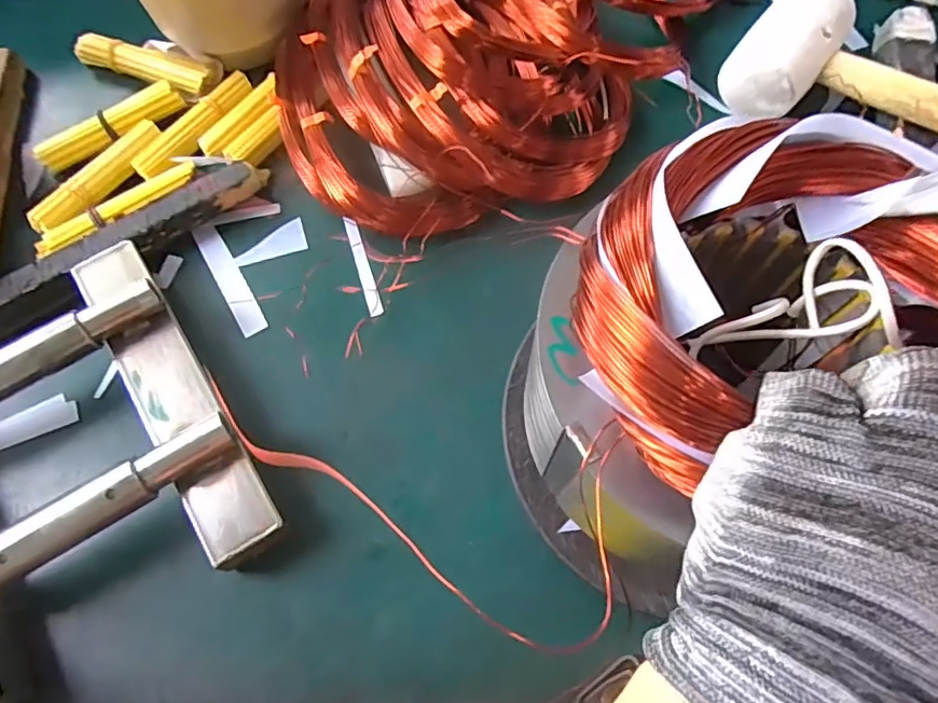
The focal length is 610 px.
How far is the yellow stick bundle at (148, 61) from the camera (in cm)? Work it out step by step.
Edges: (74, 48), (218, 82)
True span ≈ 10.8 cm
Apparent span = sqrt((218 - 74)^2 + (82 - 48)^2) = 148 px
Depth = focal length * true span / apparent span = 610 * 10.8 / 148 = 44.5 cm
